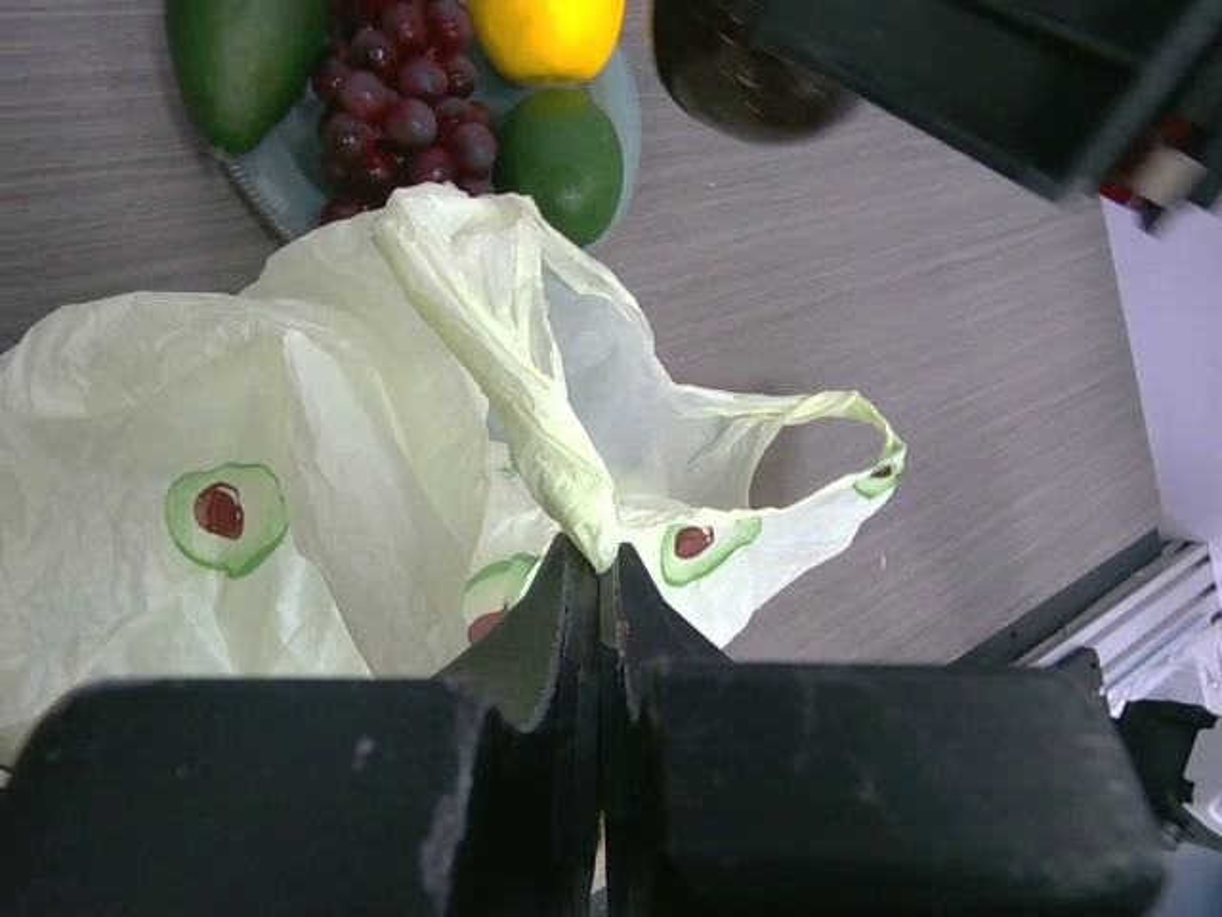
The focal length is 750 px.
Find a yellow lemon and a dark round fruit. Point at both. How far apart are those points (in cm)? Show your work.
Yellow lemon: at (537, 39), depth ≈ 34.6 cm
Dark round fruit: at (422, 77), depth ≈ 32.0 cm
Gap across the image ≈ 5.6 cm
Depth gap = 34.6 − 32.0 = 2.6 cm
Total distance = √(gap across the image² + depth gap²) = √(5.6² + 2.6²) = 6.2 cm
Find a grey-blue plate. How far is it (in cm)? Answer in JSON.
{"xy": [277, 172], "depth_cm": 33.7}
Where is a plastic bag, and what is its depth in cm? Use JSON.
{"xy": [312, 472], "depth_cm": 21.6}
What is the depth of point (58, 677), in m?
0.24
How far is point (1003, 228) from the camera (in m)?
0.59
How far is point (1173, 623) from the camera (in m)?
0.69
